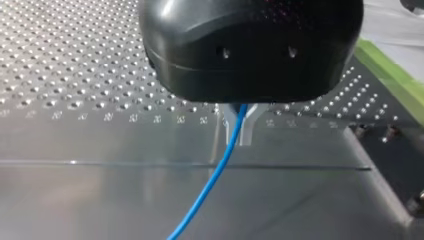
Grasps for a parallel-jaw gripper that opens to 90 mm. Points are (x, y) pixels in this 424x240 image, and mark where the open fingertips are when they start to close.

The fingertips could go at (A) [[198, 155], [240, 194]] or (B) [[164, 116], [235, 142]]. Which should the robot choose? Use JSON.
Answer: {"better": "A", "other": "misses"}

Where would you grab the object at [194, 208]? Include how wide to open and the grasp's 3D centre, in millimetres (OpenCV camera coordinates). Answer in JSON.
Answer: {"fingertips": [[200, 162], [245, 182]], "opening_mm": 30, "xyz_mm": [4, 25, 179]}

